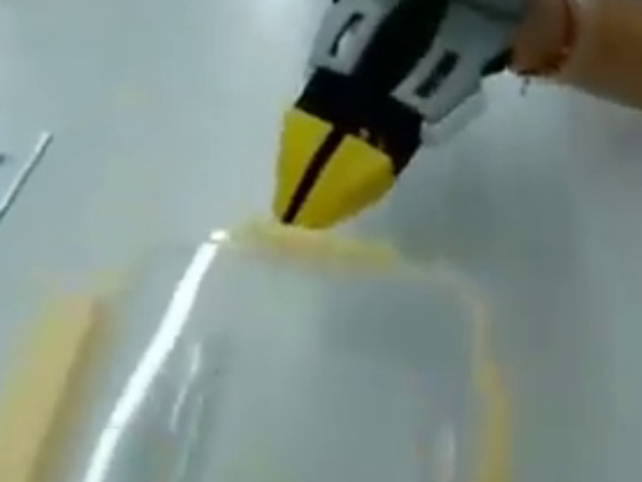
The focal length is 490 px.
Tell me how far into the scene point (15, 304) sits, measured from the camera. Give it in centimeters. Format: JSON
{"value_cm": 24.5}
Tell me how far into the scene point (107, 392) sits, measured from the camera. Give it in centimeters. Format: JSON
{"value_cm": 22.0}
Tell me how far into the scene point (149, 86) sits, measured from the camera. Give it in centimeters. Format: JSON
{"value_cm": 39.6}
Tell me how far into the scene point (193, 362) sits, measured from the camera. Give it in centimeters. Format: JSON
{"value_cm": 23.6}
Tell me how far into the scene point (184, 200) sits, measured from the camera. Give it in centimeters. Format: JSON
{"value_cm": 30.8}
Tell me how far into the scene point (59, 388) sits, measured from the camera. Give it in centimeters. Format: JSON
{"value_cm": 21.7}
